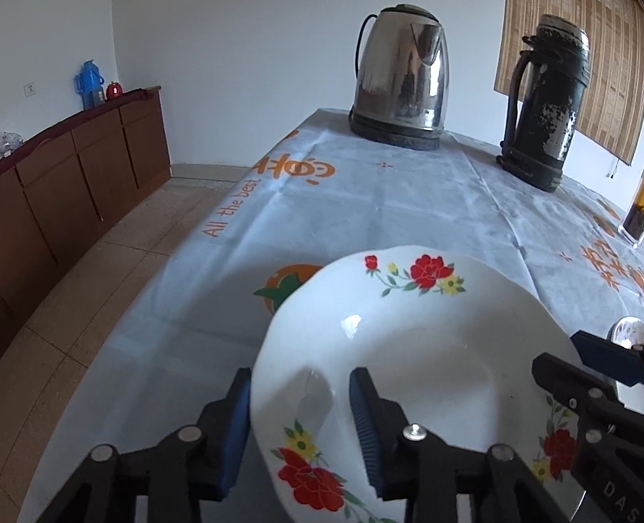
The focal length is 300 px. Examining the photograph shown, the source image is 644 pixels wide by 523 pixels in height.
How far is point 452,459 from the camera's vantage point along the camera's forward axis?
2.40 inches

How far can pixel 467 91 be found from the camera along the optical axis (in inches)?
54.43

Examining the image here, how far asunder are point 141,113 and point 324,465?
7.410ft

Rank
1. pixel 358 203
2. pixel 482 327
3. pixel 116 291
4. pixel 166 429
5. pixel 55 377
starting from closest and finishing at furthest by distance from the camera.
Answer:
pixel 166 429, pixel 482 327, pixel 358 203, pixel 55 377, pixel 116 291

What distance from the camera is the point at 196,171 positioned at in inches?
83.34

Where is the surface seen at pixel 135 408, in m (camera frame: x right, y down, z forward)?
(-0.092, 0.070, 0.114)

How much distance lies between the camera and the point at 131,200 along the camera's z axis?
5.825 ft

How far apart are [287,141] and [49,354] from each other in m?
1.372

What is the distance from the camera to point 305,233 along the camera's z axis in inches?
9.22

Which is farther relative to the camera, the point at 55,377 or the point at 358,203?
the point at 55,377

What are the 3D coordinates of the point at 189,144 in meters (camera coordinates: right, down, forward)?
(-0.969, -0.915, 1.995)

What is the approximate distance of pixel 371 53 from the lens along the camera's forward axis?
38.8 cm

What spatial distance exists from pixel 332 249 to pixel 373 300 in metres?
0.069

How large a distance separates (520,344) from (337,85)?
5.846 ft

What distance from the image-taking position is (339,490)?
87 mm

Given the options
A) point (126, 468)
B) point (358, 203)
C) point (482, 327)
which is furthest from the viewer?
point (358, 203)

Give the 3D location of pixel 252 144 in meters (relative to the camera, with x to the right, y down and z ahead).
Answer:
(-0.457, -0.814, 1.914)

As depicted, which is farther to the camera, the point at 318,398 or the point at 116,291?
the point at 116,291

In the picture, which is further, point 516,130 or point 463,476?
point 516,130

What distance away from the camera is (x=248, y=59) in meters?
1.527

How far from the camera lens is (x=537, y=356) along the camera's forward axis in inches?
4.98

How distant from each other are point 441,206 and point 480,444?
0.237 m

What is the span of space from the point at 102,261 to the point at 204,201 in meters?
0.777
